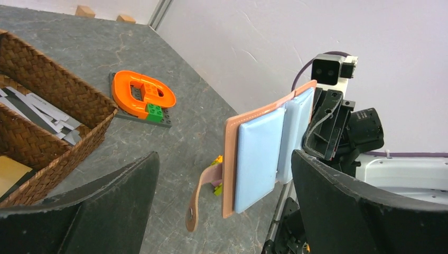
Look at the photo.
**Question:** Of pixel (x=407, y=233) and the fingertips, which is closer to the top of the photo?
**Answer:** the fingertips

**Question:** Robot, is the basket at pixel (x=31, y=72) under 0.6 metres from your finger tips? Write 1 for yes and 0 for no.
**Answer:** 1

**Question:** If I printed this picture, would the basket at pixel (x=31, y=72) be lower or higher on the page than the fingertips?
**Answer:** higher

